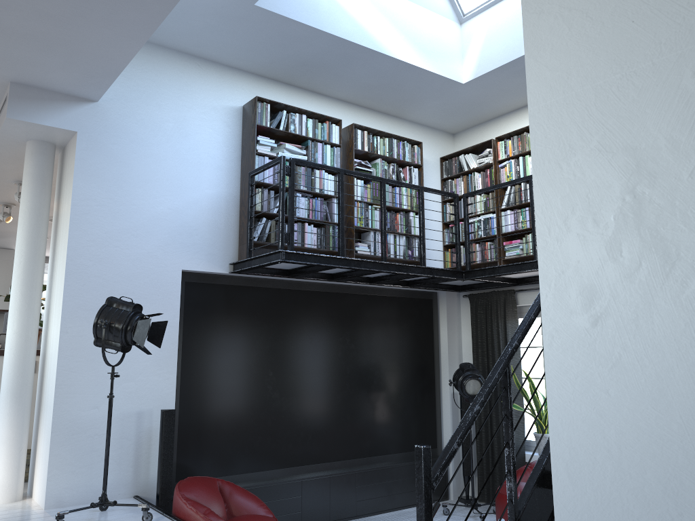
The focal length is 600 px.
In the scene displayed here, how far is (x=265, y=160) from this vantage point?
584 centimetres

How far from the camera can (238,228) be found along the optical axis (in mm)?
5861

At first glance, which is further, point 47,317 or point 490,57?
point 490,57

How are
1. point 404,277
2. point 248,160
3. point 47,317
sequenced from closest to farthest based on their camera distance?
point 47,317, point 248,160, point 404,277

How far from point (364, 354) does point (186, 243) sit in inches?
93.6

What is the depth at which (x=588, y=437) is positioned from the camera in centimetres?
111

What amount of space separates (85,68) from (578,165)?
4.39 metres

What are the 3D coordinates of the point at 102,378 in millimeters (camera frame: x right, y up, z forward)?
(-1998, -1158, 4910)

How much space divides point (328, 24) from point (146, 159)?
2.05 metres

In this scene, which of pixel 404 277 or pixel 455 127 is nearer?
pixel 404 277

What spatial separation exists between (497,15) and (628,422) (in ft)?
19.2

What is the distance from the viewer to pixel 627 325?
1.07 meters

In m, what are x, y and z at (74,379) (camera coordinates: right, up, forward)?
(-2.17, -1.14, 4.78)

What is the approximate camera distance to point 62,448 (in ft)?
15.3

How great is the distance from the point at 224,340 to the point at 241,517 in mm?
1666

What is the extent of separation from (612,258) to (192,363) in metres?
4.91

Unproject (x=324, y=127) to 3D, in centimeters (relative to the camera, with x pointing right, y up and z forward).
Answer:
(-24, 115, 638)

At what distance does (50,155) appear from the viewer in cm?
534

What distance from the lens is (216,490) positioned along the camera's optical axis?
4.78 metres

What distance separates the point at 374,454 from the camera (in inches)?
258

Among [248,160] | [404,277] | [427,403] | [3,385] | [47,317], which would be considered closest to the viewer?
[3,385]

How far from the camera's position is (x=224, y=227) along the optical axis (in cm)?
577
